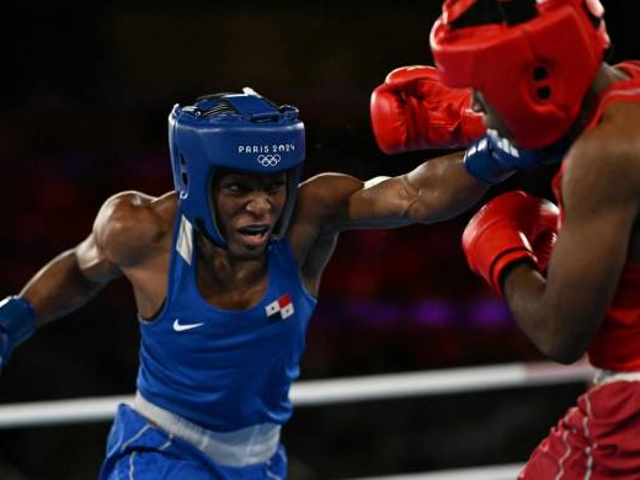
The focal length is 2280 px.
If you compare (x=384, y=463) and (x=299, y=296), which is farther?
(x=384, y=463)

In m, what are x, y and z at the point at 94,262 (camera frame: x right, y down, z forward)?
(-0.50, 0.05, 5.09)

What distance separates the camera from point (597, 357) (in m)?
3.66

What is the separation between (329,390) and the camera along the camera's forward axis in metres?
6.55

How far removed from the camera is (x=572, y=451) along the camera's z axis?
3.73m

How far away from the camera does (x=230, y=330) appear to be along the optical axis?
474 cm

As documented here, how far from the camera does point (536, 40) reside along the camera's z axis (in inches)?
131

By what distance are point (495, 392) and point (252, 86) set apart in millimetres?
3852

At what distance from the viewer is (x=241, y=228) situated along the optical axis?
461 centimetres

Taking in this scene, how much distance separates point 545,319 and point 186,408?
1620mm

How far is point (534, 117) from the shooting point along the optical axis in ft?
11.2

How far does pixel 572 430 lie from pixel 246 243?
3.52 feet

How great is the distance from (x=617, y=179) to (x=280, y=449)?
216 cm

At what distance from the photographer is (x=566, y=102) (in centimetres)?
340

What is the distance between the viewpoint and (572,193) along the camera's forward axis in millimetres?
3257

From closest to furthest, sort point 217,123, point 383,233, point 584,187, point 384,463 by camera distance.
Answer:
point 584,187
point 217,123
point 384,463
point 383,233

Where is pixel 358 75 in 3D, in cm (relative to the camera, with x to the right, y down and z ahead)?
(25, -105, 1454)

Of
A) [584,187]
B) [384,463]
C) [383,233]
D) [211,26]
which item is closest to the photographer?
[584,187]

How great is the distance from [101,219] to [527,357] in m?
6.53

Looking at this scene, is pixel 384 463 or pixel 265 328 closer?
pixel 265 328

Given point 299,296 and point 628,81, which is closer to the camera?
point 628,81

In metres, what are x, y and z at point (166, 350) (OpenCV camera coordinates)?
(-0.33, 0.23, 4.85)

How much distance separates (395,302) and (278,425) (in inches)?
248
